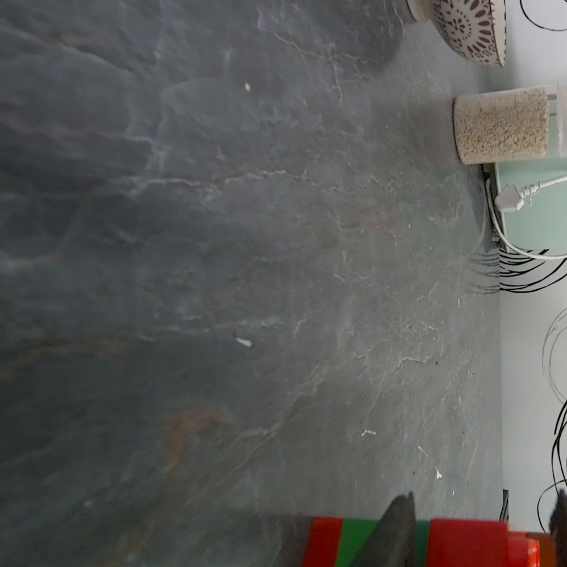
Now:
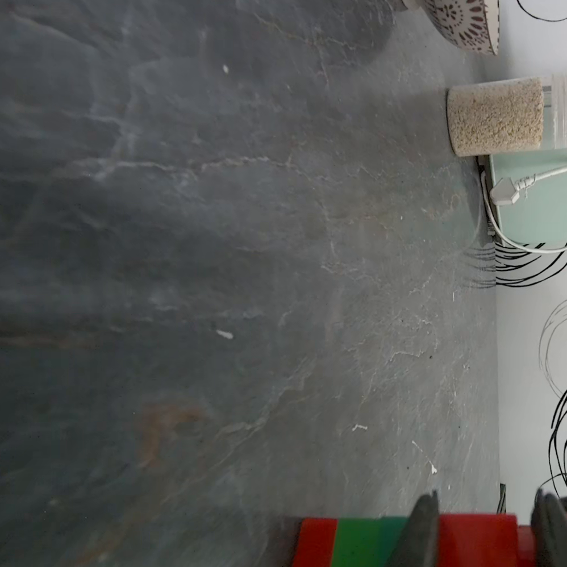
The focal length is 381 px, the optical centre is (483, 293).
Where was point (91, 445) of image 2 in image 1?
[122, 449]
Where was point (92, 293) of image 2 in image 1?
[125, 304]
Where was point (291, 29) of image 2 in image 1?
[308, 46]
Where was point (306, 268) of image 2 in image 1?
[319, 277]
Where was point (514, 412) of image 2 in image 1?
[517, 418]
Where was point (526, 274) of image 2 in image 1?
[529, 279]
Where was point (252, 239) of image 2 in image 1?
[270, 250]
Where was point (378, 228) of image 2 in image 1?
[387, 236]
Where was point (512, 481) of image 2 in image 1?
[515, 487]
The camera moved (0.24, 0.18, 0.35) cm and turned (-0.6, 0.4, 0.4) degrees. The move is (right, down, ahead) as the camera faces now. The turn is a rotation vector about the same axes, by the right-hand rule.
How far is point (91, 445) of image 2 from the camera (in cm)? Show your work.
Match in image 1: (122, 449)
Lens distortion: small, but non-square pixels can throw off triangulation
Depth ≈ 7.5 cm
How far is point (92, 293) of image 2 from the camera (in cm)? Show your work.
Match in image 1: (125, 304)
Lens distortion: small
With the camera's turn undone = (125, 304) rotated by (0.6, -0.4, -0.4) degrees = (120, 303)
Parallax in x = 120 − 92 = 28 px
Pixels from centre = 120 − 483 = -363 px
Depth = (focal length × move right − pixels from centre × move ahead) / parallax = (381 × 0.24 − (-363) × 0.35) / 28 = (91.44 − (-127.05)) / 28 = 218.49 / 28 = 7.8 cm
